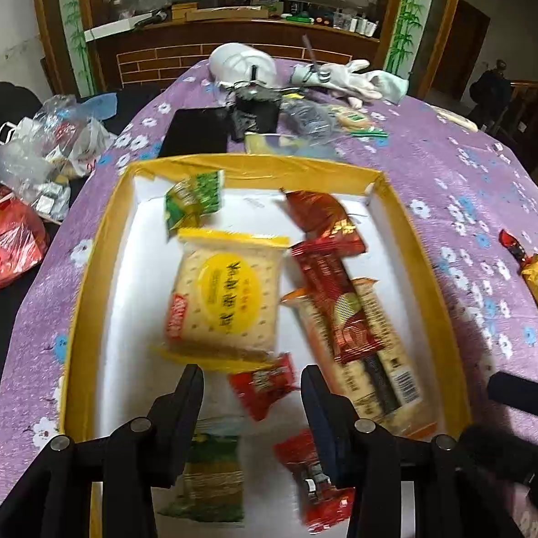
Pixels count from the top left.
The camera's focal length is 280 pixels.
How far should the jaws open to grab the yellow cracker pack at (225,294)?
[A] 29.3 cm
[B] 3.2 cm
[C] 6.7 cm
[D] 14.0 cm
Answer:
[C] 6.7 cm
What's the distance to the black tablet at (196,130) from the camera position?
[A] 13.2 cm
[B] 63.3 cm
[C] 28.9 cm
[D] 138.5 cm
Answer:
[C] 28.9 cm
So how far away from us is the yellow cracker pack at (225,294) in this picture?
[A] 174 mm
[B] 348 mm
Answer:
[A] 174 mm
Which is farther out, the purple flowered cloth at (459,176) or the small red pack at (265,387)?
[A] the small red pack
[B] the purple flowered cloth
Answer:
[B] the purple flowered cloth
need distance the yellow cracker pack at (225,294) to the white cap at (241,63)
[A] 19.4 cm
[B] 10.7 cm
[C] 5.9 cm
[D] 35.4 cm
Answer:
[D] 35.4 cm
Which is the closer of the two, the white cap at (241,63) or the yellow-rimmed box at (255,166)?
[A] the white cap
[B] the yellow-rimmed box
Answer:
[B] the yellow-rimmed box
